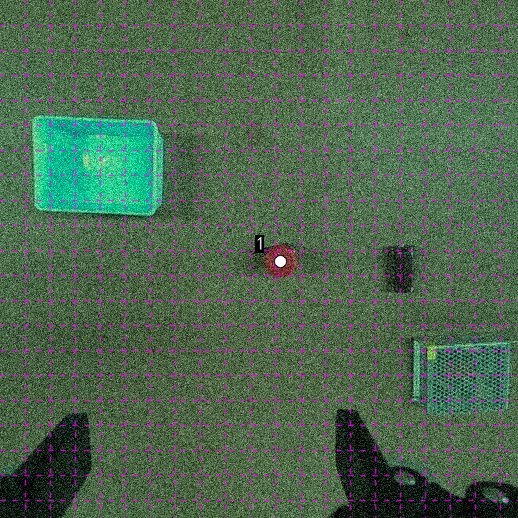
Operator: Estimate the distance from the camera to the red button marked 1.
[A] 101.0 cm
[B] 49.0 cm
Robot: [B]
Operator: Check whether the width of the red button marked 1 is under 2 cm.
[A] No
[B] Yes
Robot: [A]
